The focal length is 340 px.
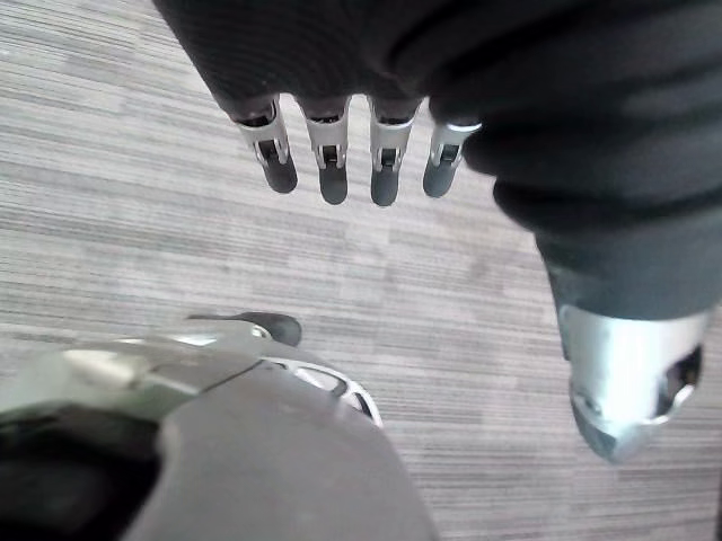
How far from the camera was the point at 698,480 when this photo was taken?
0.795m

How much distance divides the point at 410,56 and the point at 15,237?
660 mm

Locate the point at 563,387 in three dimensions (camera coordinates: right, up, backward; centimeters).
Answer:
(39.4, -21.8, -71.4)

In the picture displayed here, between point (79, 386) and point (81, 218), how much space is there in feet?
1.541

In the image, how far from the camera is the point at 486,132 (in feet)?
0.225

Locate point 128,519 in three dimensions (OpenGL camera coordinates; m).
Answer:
(-0.069, -0.067, -0.097)

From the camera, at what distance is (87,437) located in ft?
0.385

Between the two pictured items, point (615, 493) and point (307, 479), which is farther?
point (615, 493)

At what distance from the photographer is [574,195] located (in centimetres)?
6.3

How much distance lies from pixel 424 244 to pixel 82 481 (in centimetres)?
58.4

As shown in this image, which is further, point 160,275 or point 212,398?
point 160,275

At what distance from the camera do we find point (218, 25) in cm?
6.5

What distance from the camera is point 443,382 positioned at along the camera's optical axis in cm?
64.9

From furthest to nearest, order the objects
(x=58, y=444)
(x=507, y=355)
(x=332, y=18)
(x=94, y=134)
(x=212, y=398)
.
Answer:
1. (x=507, y=355)
2. (x=94, y=134)
3. (x=212, y=398)
4. (x=58, y=444)
5. (x=332, y=18)

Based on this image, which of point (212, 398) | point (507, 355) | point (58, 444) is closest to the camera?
point (58, 444)

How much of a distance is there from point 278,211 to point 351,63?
52.9cm

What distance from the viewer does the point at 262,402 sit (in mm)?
162

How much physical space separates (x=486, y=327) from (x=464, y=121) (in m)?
0.648

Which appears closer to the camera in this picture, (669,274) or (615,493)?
(669,274)

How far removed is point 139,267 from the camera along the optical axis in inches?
20.30

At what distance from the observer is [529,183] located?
6.7 centimetres

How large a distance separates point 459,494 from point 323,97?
0.737m

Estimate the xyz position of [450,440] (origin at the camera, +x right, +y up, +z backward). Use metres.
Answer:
(0.147, -0.298, -0.648)
